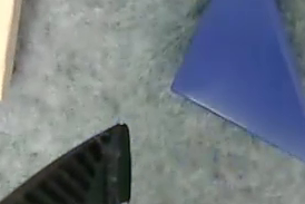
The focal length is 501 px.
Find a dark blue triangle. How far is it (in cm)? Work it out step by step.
Position in the image: (249, 57)
Endpoints: (171, 88), (290, 50)
Apparent size = sqrt((290 - 171)^2 + (88 - 50)^2) = 125 px
True size: about 3.3 cm
Distance from the camera = focal length * true size / apparent size = 501 * 3.3 / 125 = 13.2 cm
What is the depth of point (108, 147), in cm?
11.6
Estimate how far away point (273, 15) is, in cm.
12.7
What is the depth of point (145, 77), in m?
0.149
